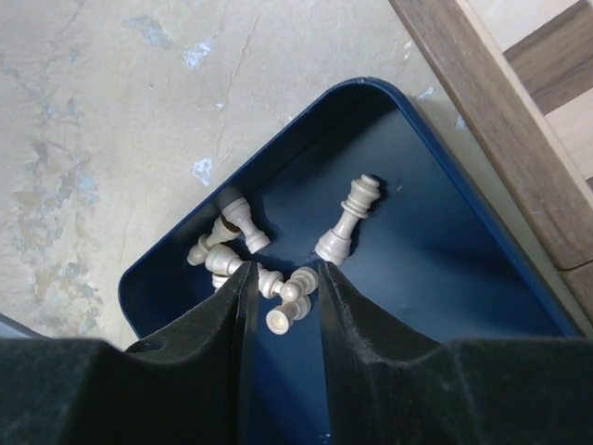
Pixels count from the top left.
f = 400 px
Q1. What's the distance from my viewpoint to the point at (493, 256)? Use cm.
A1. About 19.2 centimeters

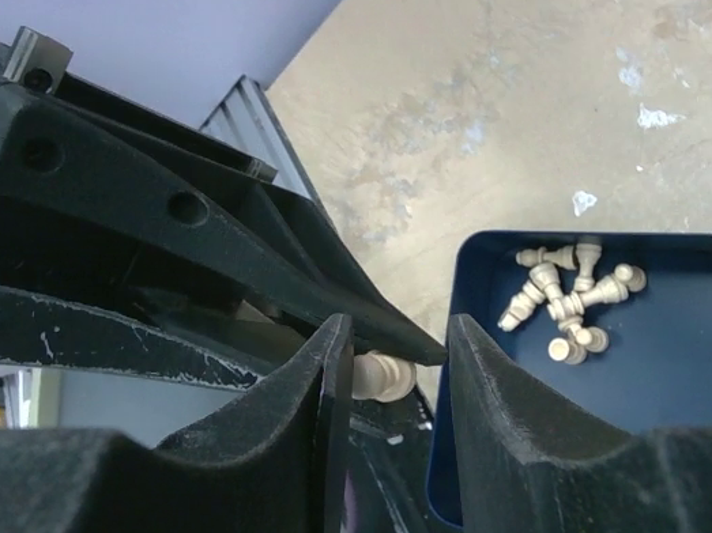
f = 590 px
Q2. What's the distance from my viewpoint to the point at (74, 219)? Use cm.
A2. About 15.2 centimeters

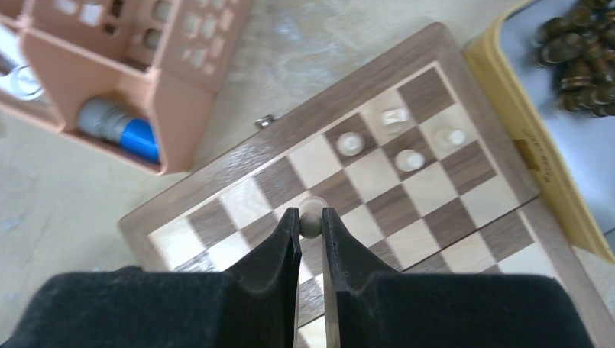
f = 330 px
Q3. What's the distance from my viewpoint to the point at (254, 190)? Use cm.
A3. About 24.9 centimeters

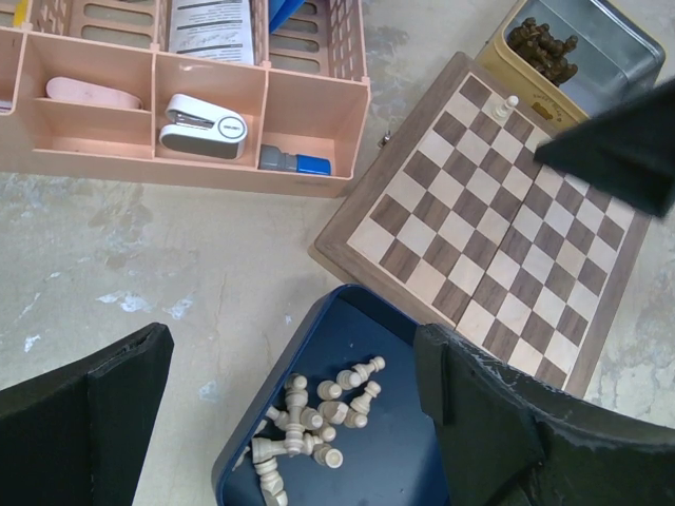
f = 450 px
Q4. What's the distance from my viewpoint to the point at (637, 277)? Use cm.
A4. About 51.9 centimeters

